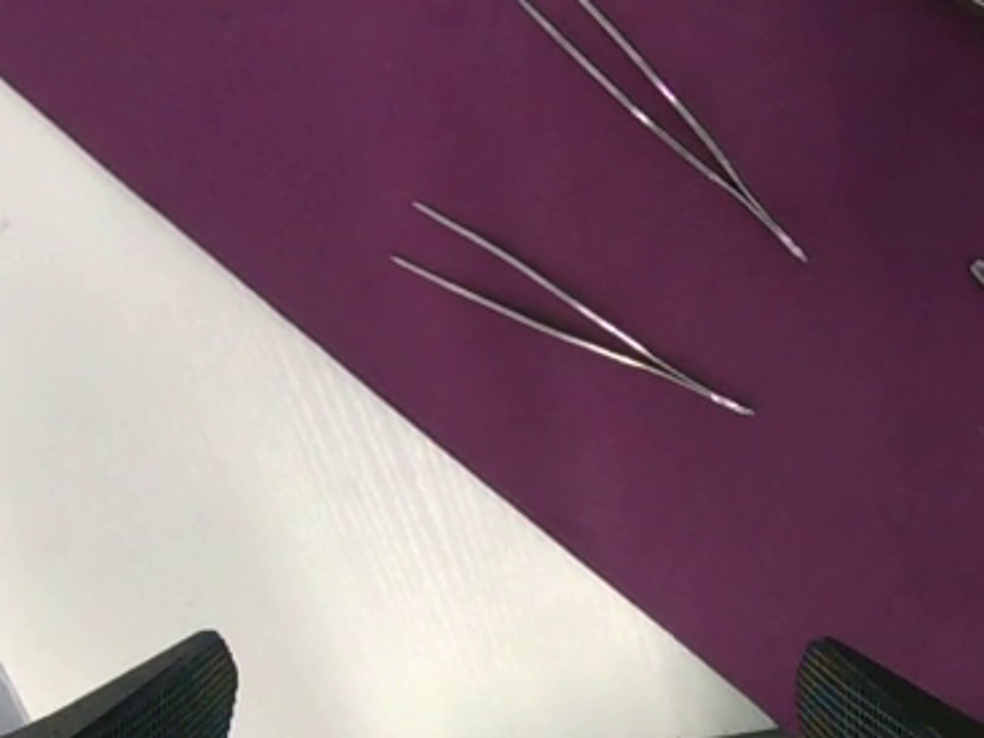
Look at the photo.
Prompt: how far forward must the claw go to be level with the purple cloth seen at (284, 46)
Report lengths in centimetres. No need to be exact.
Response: 17

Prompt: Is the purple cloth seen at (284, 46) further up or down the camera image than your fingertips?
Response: up

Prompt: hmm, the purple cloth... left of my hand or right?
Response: left

